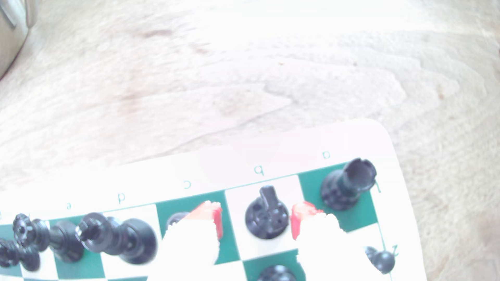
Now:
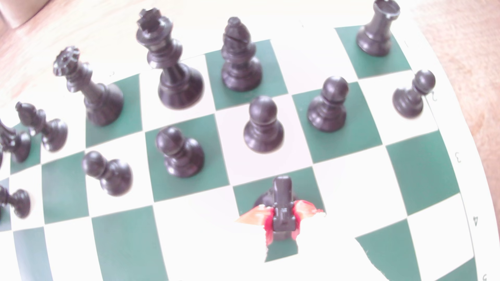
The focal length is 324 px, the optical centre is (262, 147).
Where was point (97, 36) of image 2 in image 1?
[51, 149]
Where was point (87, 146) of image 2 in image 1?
[60, 277]
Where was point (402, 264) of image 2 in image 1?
out of view
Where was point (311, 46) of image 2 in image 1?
hidden
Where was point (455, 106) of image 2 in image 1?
[417, 256]
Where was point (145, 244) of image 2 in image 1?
out of view
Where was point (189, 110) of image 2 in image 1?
[144, 267]
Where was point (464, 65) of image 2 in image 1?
[442, 200]
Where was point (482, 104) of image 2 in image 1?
[450, 244]
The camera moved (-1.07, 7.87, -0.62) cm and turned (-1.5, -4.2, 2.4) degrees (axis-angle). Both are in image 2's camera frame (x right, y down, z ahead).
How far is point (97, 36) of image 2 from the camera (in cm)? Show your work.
Same point in image 1: (51, 149)
Lens distortion: too large to triangulate
Estimated depth ≈ 18.0 cm
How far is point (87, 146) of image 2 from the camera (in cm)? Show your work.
Same point in image 1: (60, 277)
Lens distortion: too large to triangulate
Estimated depth ≈ 15.2 cm
